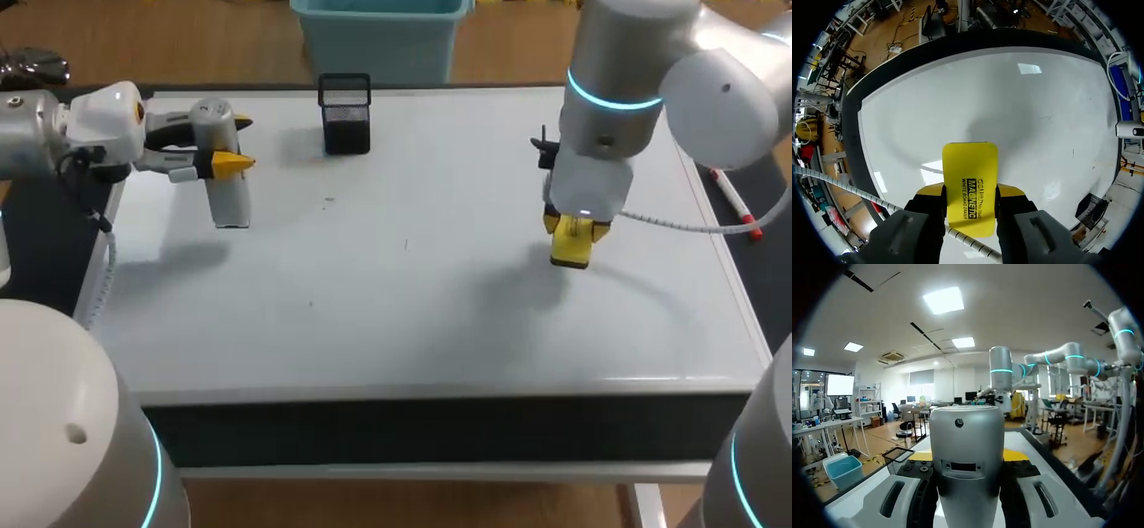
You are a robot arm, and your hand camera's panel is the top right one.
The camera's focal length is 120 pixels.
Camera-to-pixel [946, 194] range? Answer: Its depth is about 9.0 centimeters.
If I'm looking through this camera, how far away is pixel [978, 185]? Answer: Roughly 9.1 centimeters from the viewpoint.
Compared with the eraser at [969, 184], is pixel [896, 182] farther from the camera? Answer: Yes.
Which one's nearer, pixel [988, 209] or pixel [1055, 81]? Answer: Pixel [988, 209] is in front.
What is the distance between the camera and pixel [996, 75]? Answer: 17.4 centimeters, roughly.
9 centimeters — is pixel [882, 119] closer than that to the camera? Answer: No.
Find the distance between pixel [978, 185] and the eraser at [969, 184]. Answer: About 0.8 centimeters apart.
